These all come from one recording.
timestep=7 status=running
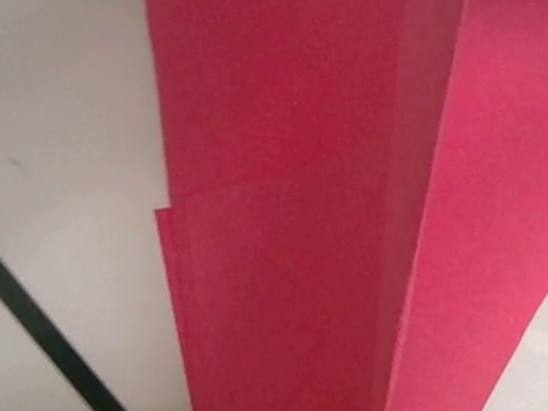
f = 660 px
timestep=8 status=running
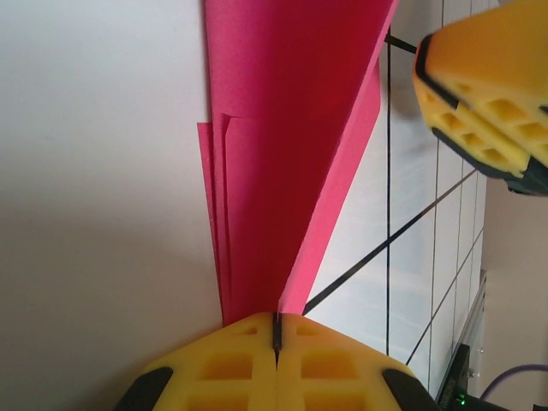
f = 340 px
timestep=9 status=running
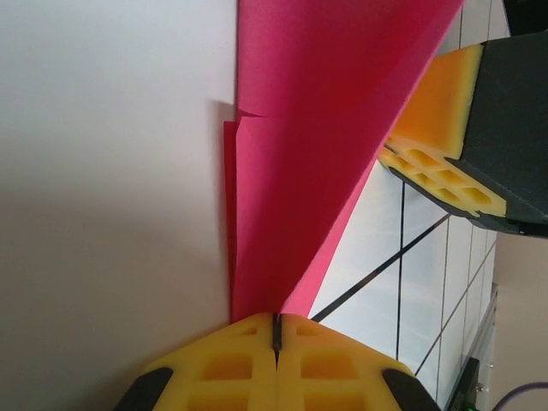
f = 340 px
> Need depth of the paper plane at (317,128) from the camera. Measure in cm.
~9.2 cm
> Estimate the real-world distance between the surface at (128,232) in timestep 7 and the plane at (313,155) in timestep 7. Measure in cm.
~3.5 cm
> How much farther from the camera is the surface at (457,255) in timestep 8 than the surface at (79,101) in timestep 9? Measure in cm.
29.3 cm
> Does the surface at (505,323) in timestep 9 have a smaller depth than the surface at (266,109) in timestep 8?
no
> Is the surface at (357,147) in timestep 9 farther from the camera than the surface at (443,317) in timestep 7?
no
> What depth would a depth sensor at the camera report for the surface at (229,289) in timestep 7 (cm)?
~11.3 cm
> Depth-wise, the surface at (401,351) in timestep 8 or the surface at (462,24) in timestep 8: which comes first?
the surface at (462,24) in timestep 8
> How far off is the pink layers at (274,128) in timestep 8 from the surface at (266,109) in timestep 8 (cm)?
~0.6 cm
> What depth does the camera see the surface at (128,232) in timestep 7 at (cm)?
~11.4 cm
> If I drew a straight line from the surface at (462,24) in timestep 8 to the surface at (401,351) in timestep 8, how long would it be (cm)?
~19.0 cm
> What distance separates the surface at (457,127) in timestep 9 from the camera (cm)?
~9.9 cm
